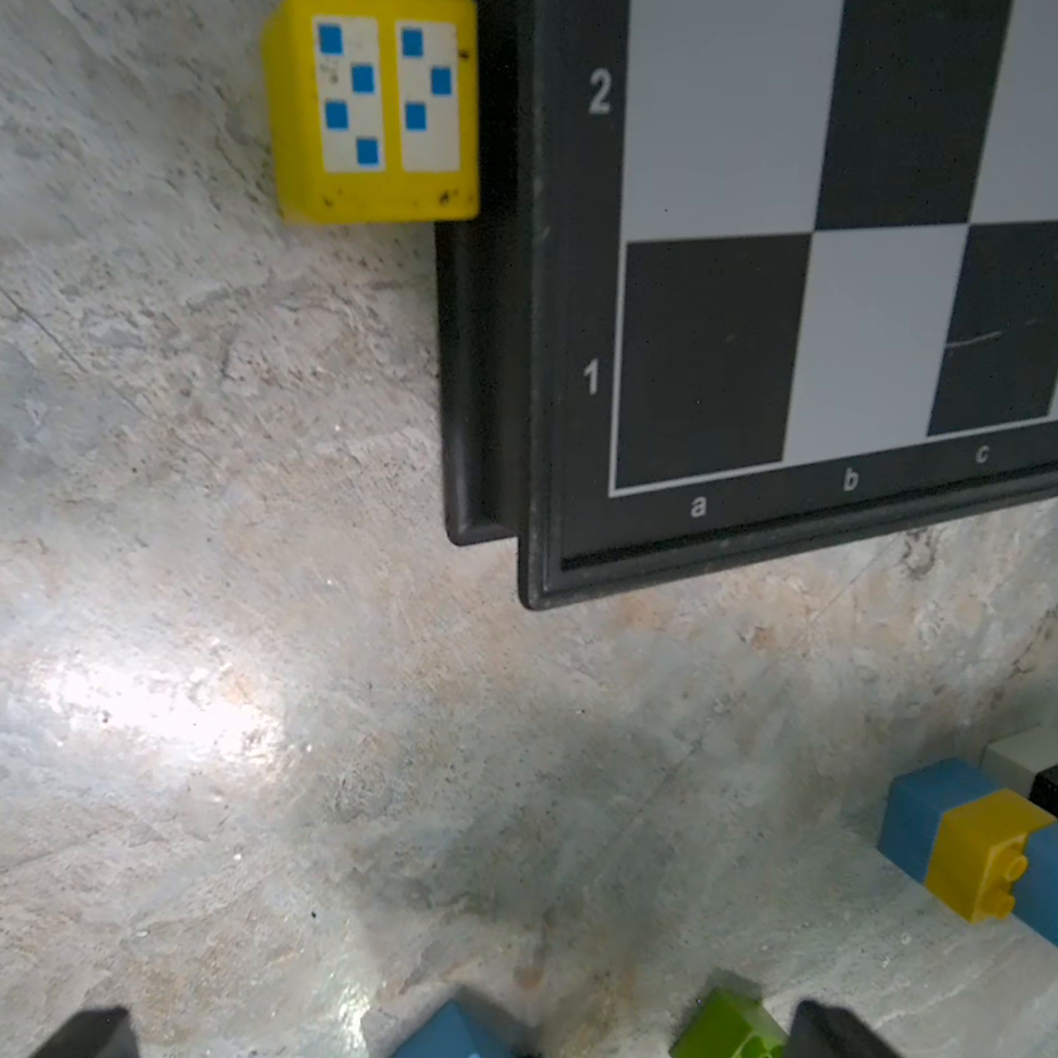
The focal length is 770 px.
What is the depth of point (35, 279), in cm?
13.3
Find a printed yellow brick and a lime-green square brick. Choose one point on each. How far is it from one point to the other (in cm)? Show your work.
Printed yellow brick: pixel (975, 869), depth ≈ 25.8 cm
Lime-green square brick: pixel (732, 1044), depth ≈ 27.3 cm
Gap across the image ≈ 9.9 cm
Depth gap = 27.3 - 25.8 = 1.5 cm
Total distance = sqrt(gap across the image^2 + depth gap^2) = sqrt(9.9^2 + 1.5^2) = 10.0 cm
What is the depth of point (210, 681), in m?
0.17
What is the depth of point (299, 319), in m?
0.15
